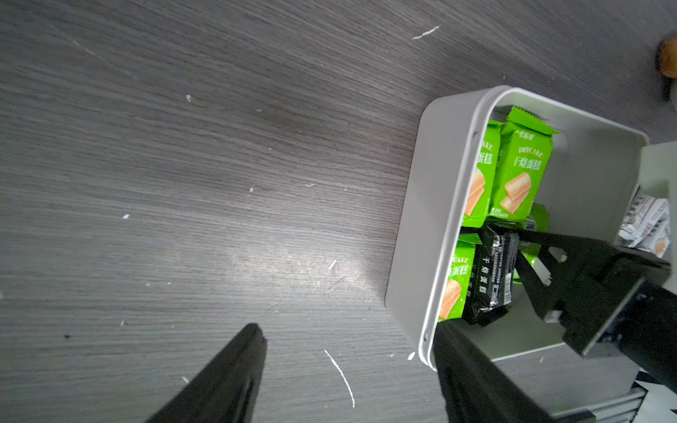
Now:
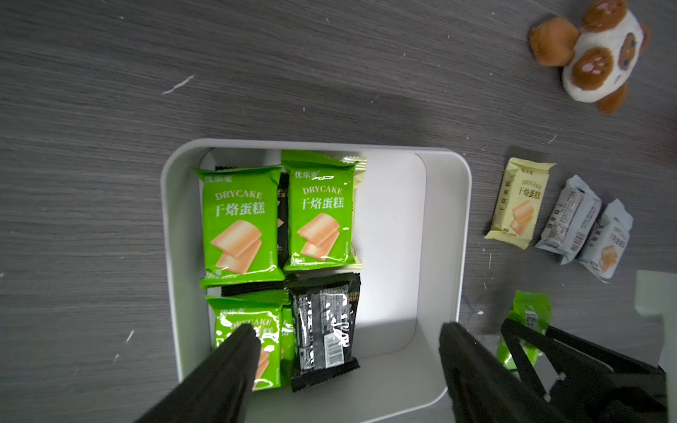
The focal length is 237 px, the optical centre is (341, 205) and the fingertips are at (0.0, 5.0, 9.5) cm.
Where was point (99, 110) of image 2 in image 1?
[364, 42]
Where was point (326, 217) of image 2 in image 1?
[526, 176]
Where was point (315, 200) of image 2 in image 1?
[523, 160]
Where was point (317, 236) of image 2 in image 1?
[514, 192]
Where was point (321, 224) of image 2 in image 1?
[520, 182]
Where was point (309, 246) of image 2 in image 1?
[507, 200]
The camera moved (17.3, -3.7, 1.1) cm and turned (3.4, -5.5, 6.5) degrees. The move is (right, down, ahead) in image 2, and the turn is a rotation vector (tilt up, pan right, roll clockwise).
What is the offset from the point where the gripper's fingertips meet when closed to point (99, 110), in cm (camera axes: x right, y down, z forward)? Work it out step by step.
Same point in image 1: (364, 42)
Lens distortion: small
With the camera's turn undone = (364, 42) rotated by (-3.4, 5.5, -6.5) degrees = (368, 58)
Parallax in x = 368 - 99 = 269 px
Pixels from centre = 368 - 341 = 27 px
Depth = (focal length × move right - pixels from centre × move ahead) / parallax = (237 × 17.3 - 27 × 1.1) / 269 = (4100.1 - 29.7) / 269 = 4070.4 / 269 = 15.1 cm
Right of the camera ≈ -15.5 cm
Down from the camera ≈ -5.7 cm
From the fingertips = (right, down, depth) - fingertips = (-15.5, -5.7, 15.1) - (0.0, 5.0, 9.5) = (-15.5, -10.7, 5.6) cm
Between the fingers? no
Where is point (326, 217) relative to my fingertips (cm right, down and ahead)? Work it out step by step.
Same point in image 1: (526, 176)
Lens distortion: small
With the camera's turn undone = (526, 176) rotated by (-3.4, 5.5, -6.5) degrees = (560, 165)
Parallax in x = 560 - 326 = 234 px
Pixels from centre = 560 - 341 = 219 px
Depth = (focal length × move right - pixels from centre × move ahead) / parallax = (237 × 17.3 - 219 × 1.1) / 234 = (4100.1 - 240.9) / 234 = 3859.2 / 234 = 16.5 cm
Right of the camera = (x - centre x) × depth / focal length = (326 - 341) × 16.5 / 237 = -1.0 cm
Down from the camera = (y - centre y) × depth / focal length = (217 - 205) × 16.5 / 237 = 0.8 cm
From the fingertips = (right, down, depth) - fingertips = (-1.0, 0.8, 16.5) - (0.0, 5.0, 9.5) = (-1.0, -4.2, 7.0) cm
Between the fingers? no
